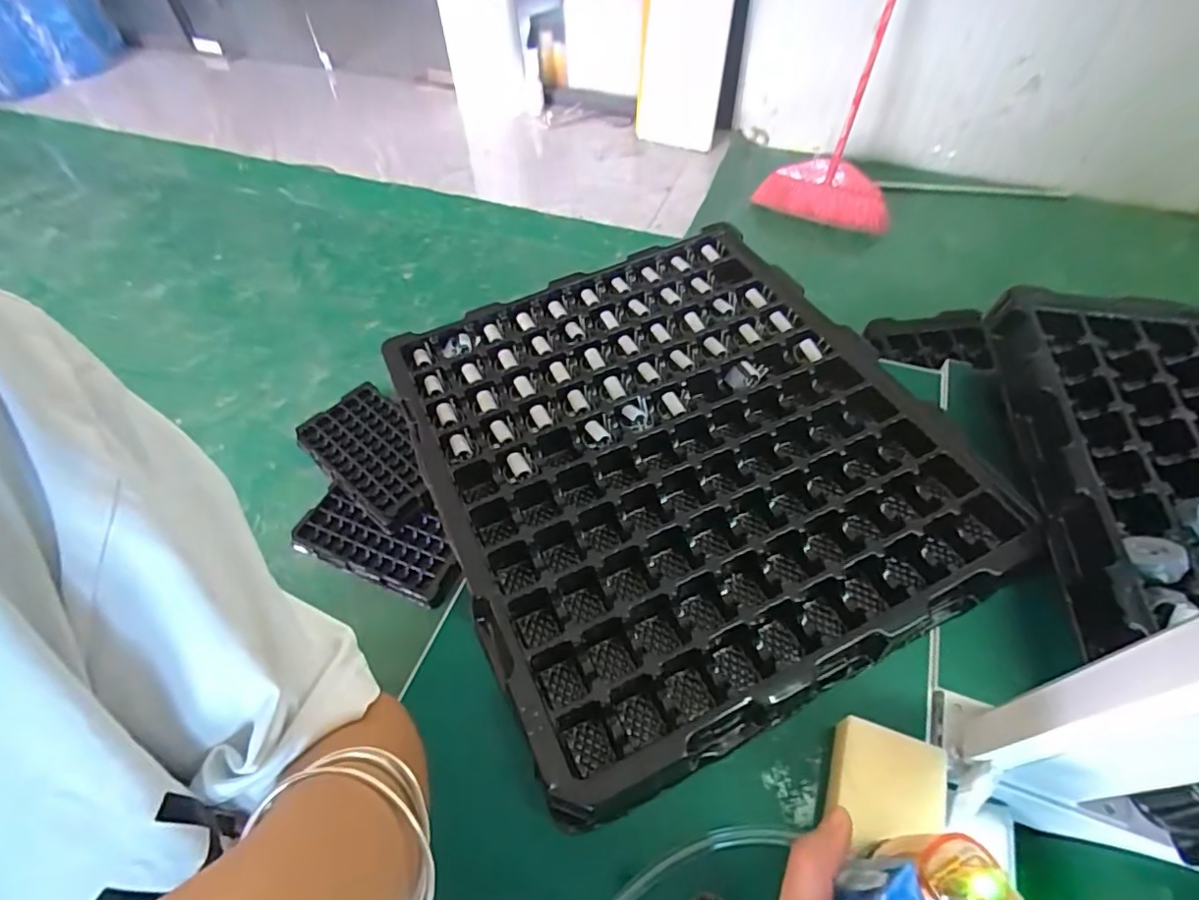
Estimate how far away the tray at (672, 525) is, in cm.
43.1
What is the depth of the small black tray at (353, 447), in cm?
129.9
